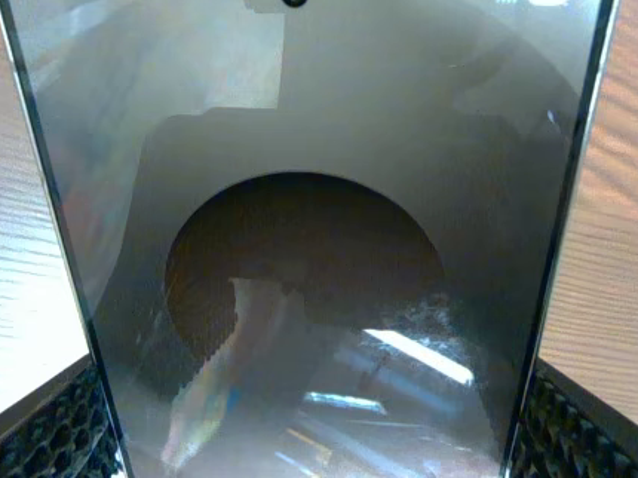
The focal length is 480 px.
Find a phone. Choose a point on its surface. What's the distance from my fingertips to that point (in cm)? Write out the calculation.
Where the fingertips would meet: pixel (320, 382), depth ≈ 9.5 cm
Phone: pixel (310, 107), depth ≈ 6.7 cm
Forward = object depth - fingertip depth = 6.7 - 9.5 = -2.8 cm
Right of the fingertips ≈ -0.1 cm
Down from the fingertips ≈ -4.8 cm
Total distance = √(forward² + right² + down²) = √((-2.8)² + (-0.1)² + (-4.8)²) = 5.6 cm
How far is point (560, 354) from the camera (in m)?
0.292
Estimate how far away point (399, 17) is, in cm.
6.2
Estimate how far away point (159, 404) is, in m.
0.088
